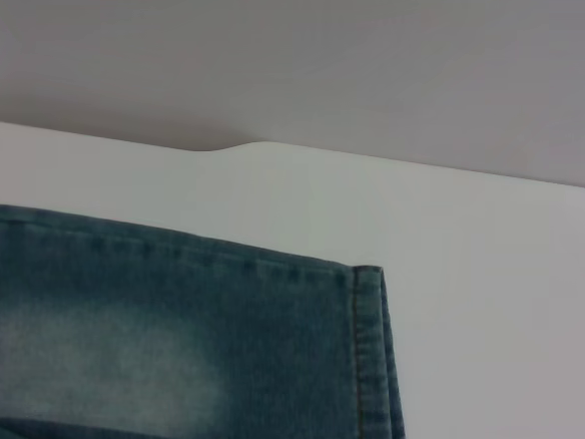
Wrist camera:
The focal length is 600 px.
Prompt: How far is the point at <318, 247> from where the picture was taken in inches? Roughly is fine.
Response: 15

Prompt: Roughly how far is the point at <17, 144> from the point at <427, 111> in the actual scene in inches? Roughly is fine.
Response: 11

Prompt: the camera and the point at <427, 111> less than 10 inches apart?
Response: no

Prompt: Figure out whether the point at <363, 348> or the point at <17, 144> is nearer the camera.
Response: point at <363, 348>

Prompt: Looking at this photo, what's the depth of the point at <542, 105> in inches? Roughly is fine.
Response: 15

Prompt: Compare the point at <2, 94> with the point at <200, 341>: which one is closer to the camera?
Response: point at <200, 341>

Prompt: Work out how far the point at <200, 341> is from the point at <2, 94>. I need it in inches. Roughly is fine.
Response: 10

